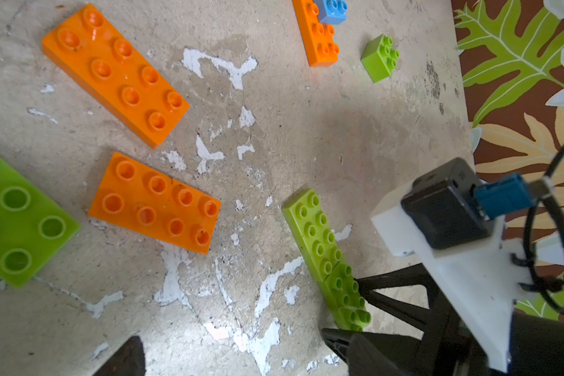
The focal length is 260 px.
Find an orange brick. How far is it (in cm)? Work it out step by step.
Pixel: (88, 48)
Endpoints: (95, 98), (139, 53)
Apparent span = sqrt((139 - 95)^2 + (98 - 53)^2) = 63 px
Actual span ≈ 3.2 cm
Distance from the camera = focal length * actual span / apparent span = 260 * 3.2 / 63 = 13.2 cm
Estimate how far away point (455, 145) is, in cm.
44.6
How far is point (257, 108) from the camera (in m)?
0.195
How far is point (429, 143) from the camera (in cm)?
38.1
